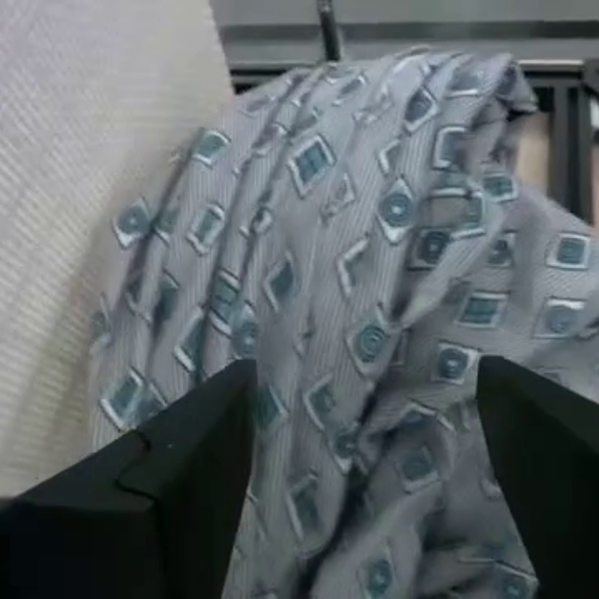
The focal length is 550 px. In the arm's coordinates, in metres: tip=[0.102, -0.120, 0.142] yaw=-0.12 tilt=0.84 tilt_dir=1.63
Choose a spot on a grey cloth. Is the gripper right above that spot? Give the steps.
Grey cloth: at (365, 376)
Going straight down, the gripper lands at: (413, 474)
Offset right in the image ≈ -0.012 m
Offset up in the image ≈ 0.026 m
Image right, in the arm's axes = (cos(yaw), sin(yaw)) = (cos(-0.12), sin(-0.12)) = (0.993, -0.120)
Image up, in the arm's axes = (-sin(yaw), cos(yaw)) = (0.120, 0.993)
Move = offset right * image right + offset up * image up = -0.012 * (0.993, -0.120) + 0.026 * (0.120, 0.993) = (-0.009, 0.027) m
Goal = tip + move = (0.102, -0.120) + (-0.009, 0.027) = (0.093, -0.093) m
Distance to move = sqrt((-0.009)^2 + 0.027^2) = 0.028 m
Lined up (within 0.02 m)? 0.028 >= 0.02, so no
